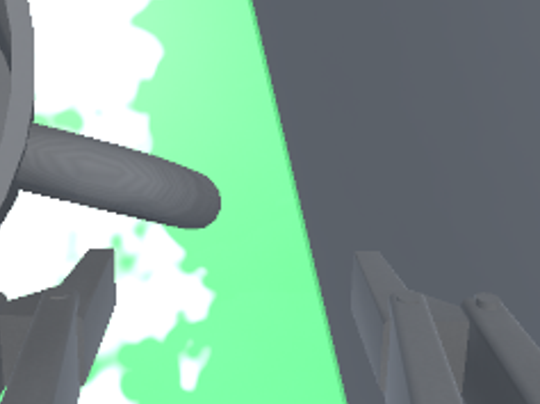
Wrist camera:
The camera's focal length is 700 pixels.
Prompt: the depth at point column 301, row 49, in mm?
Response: roughly 886 mm

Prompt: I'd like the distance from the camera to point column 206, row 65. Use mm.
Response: roughly 181 mm

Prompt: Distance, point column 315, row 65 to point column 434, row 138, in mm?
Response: roughly 245 mm

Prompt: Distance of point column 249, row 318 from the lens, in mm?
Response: roughly 185 mm

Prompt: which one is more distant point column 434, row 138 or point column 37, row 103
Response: point column 434, row 138

